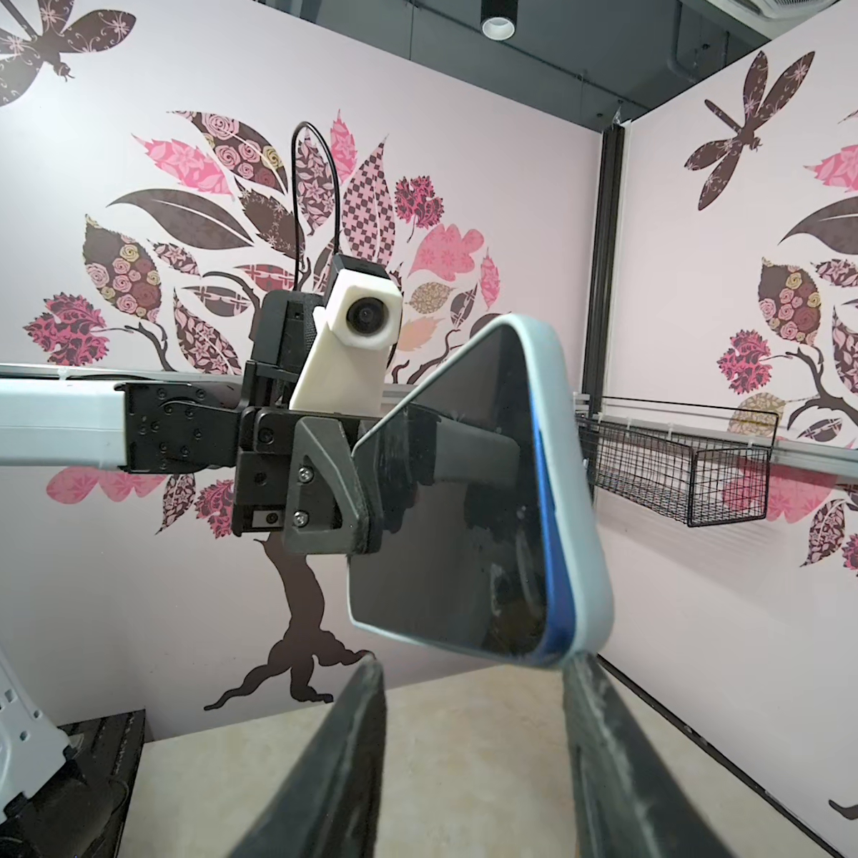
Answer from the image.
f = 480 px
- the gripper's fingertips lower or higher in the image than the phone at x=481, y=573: lower
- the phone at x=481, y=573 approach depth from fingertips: 1.0 in
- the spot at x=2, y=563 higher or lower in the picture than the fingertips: higher
